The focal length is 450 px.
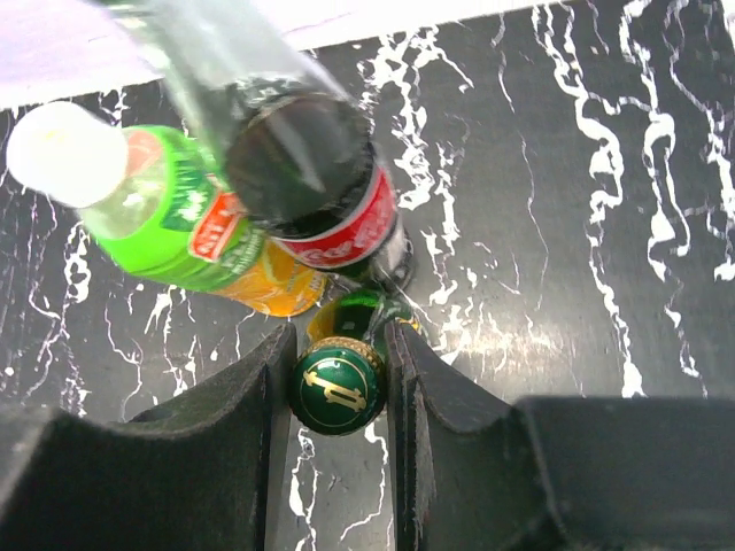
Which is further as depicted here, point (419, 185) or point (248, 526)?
point (419, 185)

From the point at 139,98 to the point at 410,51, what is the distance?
24.9 cm

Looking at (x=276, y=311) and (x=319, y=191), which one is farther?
(x=276, y=311)

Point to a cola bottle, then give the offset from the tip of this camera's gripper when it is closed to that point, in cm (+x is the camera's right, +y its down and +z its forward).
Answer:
[316,184], offset (-1.0, -4.9, 0.6)

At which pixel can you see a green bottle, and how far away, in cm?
(337,390), 12.3 cm

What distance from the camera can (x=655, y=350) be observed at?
11.67 inches

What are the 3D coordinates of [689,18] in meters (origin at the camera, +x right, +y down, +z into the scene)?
(0.239, -0.194, 0.334)

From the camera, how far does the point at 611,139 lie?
327 mm

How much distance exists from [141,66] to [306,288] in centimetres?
27.4

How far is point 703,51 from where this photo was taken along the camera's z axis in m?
0.327

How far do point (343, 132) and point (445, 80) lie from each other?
0.809 feet

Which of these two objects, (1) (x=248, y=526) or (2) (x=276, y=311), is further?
(2) (x=276, y=311)

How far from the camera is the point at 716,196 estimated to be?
0.307 metres

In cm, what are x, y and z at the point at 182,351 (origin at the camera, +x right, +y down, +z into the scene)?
(-14.7, 5.7, 35.6)

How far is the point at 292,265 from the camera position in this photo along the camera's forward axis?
0.274 m

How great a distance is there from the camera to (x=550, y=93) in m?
0.342

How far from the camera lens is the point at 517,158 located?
0.337 m

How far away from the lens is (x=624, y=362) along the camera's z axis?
298 millimetres

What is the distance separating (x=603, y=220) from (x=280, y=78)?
272 mm
